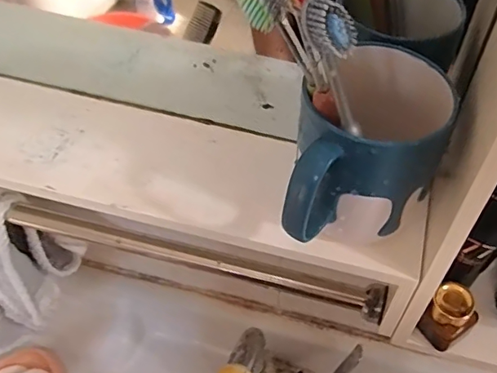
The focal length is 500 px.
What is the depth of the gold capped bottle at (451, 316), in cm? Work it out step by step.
Edge pixels: (424, 336), (471, 292)
Real size ≈ 4.8 cm
Apparent size = √((471 − 424)² + (336 − 292)²) = 64 px
Distance = focal length × real size ÷ apparent size = 500 × 4.8 ÷ 64 = 37.5 cm
